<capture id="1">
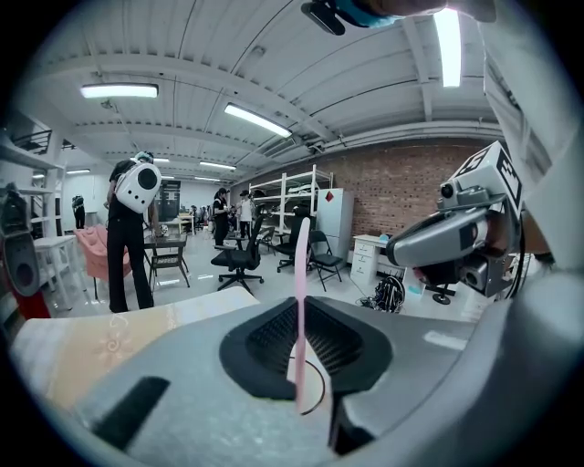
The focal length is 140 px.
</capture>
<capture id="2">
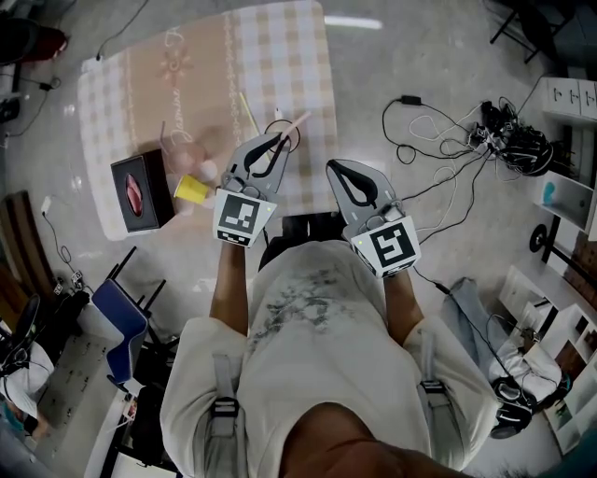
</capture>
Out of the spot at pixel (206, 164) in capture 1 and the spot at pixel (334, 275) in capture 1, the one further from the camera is the spot at pixel (206, 164) in capture 1.
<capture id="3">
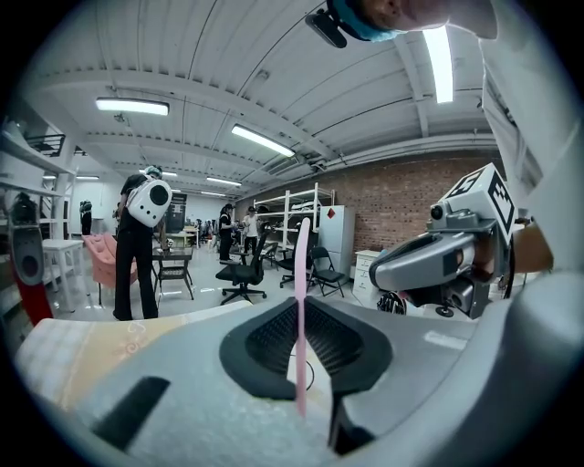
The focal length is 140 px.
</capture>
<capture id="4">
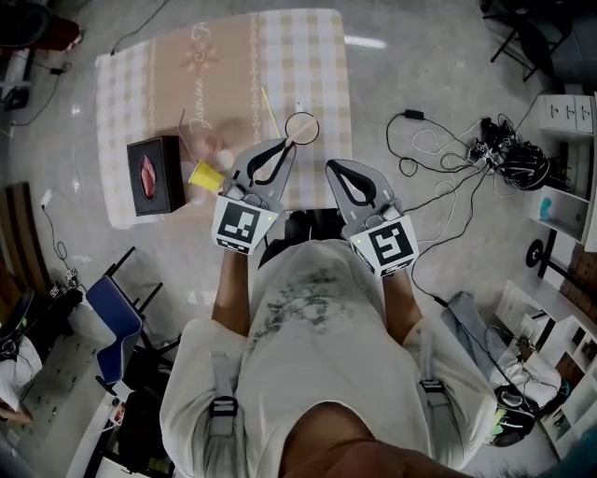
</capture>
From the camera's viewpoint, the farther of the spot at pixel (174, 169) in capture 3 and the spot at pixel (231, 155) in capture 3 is the spot at pixel (174, 169) in capture 3.
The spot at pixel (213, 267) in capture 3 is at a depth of 297 cm.
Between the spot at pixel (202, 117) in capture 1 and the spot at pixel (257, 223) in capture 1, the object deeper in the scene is the spot at pixel (202, 117) in capture 1.
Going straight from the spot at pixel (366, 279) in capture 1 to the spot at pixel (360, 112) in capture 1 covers 296 cm.
